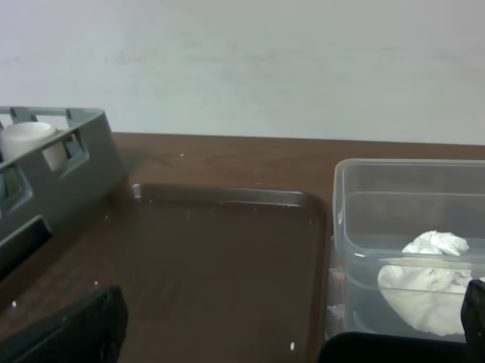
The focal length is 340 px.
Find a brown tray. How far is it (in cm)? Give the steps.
Location: (211, 254)
Edges: (10, 275), (324, 289)
Span in the image = √((324 - 10)² + (289 - 275)²) = 314 px
True span ≈ 30.6 cm
Depth = focal length × true span / span in the image = 340 × 30.6 / 314 = 33.1 cm
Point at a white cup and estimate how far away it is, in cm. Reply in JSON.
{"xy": [24, 136], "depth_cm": 38.9}
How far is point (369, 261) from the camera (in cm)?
29.1
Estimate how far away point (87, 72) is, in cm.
62.9
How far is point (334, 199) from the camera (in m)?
0.29
